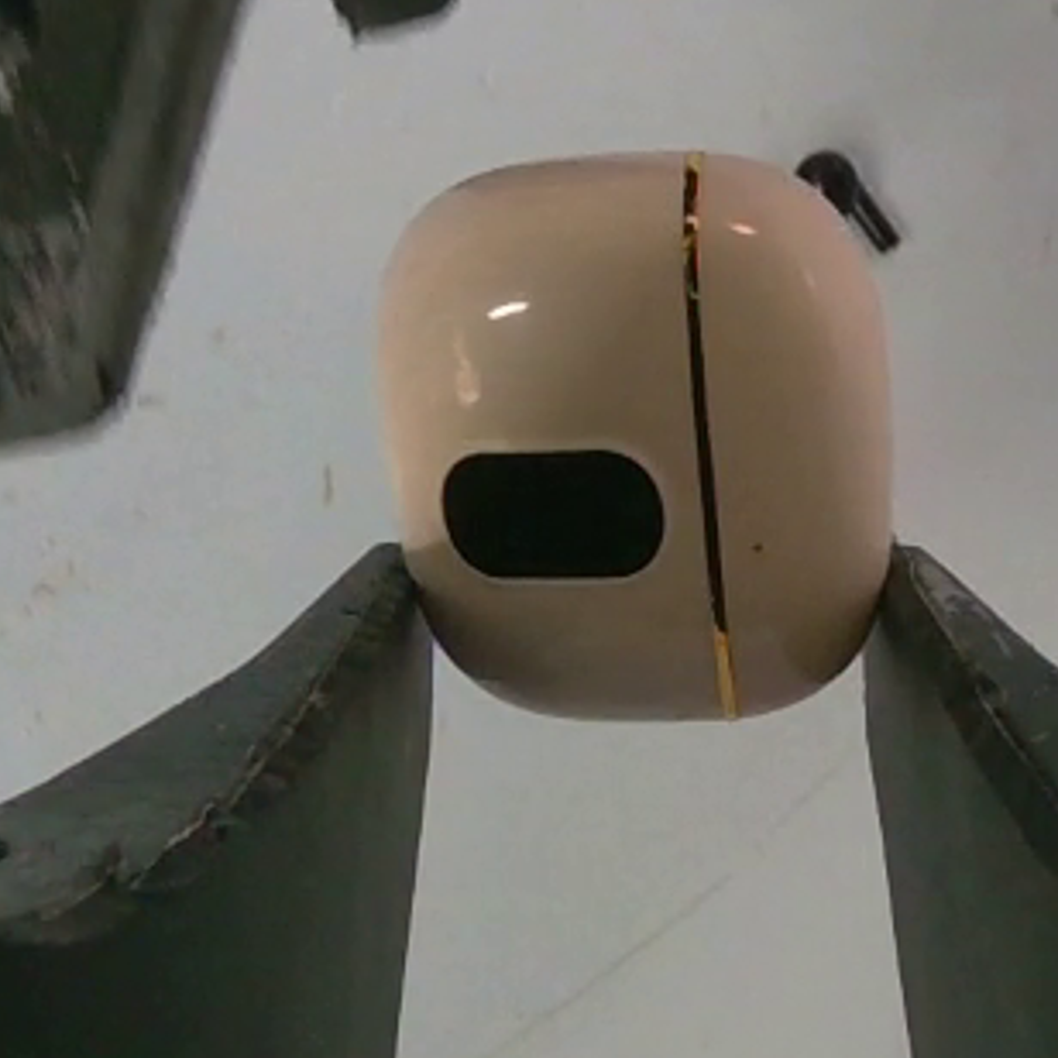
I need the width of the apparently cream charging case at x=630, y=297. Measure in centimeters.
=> 4.2 centimeters
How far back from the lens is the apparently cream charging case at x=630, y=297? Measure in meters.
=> 0.117 meters
